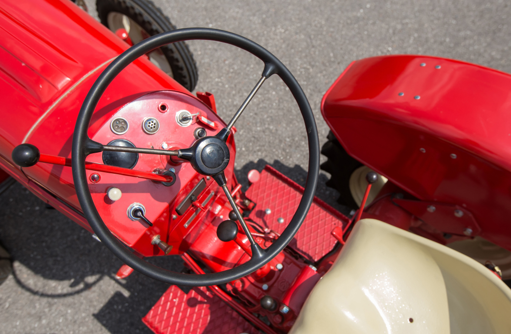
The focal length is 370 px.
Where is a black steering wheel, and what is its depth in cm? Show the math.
Pixel: (196, 155)
Edges: (161, 34), (227, 279)
Size in pixels = √((227 − 161)² + (279 − 34)²) = 254 px
Actual size ≈ 44.6 cm
Distance = focal length × actual size ÷ size in pixels = 370 × 44.6 ÷ 254 = 65.0 cm
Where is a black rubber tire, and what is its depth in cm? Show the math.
Pixel: (339, 169)
Edges: (329, 132), (349, 206)
Size in pixels = √((349 − 329)² + (206 − 132)²) = 77 px
Actual size ≈ 23.9 cm
Distance = focal length × actual size ÷ size in pixels = 370 × 23.9 ÷ 77 = 114.8 cm
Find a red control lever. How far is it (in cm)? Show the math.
Pixel: (36, 156)
Edges: (13, 153), (172, 179)
Size in pixels = √((172 − 13)² + (179 − 153)²) = 161 px
Actual size ≈ 27.0 cm
Distance = focal length × actual size ÷ size in pixels = 370 × 27.0 ÷ 161 = 62.0 cm
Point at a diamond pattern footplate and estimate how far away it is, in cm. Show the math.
Pixel: (285, 209)
Edges: (254, 183), (334, 244)
Size in pixels = √((334 − 254)² + (244 − 183)²) = 101 px
Actual size ≈ 29.4 cm
Distance = focal length × actual size ÷ size in pixels = 370 × 29.4 ÷ 101 = 107.7 cm
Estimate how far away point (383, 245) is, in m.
0.766
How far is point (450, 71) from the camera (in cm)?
82.4
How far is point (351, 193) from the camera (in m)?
1.224
